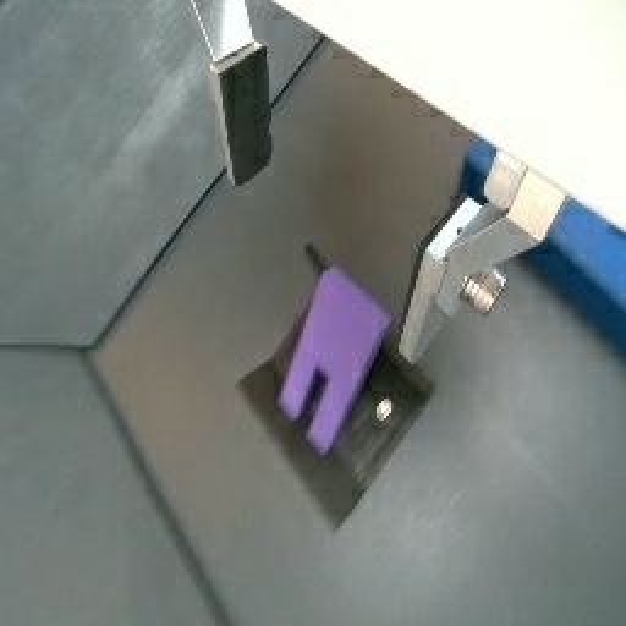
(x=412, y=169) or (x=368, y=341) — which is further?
(x=412, y=169)

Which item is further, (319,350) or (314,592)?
(314,592)

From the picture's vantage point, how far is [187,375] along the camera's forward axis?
14.96 inches

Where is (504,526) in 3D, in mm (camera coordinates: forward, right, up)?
(286, 151, -122)

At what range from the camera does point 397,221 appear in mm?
351

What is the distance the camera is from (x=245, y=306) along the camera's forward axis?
376 mm

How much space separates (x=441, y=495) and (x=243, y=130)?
25.9 centimetres

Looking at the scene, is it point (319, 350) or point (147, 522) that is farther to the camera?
point (147, 522)

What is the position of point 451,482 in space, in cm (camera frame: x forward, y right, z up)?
(30.1, 11.5, -10.1)

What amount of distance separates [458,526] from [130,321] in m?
0.349

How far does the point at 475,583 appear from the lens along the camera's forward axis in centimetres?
28.5

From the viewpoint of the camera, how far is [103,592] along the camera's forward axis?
0.306m

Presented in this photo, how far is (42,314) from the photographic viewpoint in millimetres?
391

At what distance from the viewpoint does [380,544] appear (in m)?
0.307

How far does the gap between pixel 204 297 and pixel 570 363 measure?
0.328 metres

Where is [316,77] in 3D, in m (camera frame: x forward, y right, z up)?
(0.402, 0.011, 0.188)

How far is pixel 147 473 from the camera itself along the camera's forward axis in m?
0.372

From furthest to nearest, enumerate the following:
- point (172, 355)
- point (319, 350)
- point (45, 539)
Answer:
point (172, 355) → point (45, 539) → point (319, 350)

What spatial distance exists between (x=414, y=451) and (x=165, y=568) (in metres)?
0.227

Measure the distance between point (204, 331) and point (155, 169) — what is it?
0.438 feet

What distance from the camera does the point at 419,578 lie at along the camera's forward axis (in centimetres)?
29.5

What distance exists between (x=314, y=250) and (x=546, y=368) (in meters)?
0.196

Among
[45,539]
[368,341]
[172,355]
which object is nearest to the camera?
[368,341]
